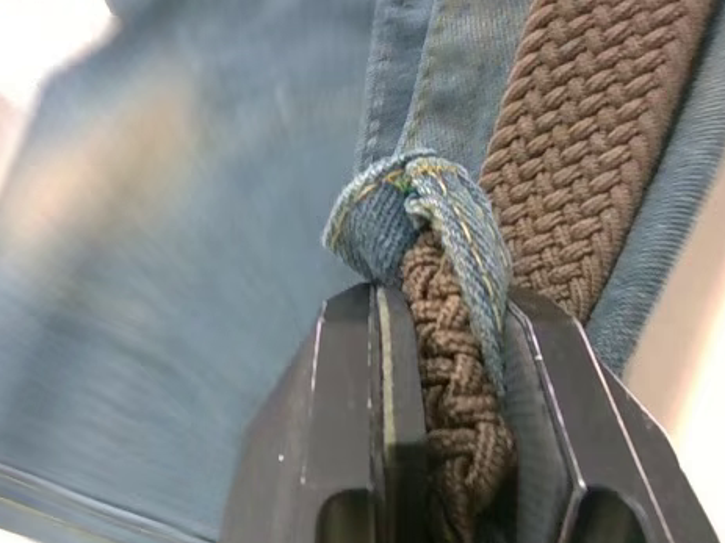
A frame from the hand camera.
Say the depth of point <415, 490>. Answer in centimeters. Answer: ~6.1cm
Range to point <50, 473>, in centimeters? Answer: ~19.1cm
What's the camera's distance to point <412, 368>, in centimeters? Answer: ~6.7cm
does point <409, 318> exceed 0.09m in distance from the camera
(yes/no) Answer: No
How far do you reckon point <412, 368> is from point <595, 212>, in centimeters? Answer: ~5.5cm
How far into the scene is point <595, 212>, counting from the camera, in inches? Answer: ~4.1in
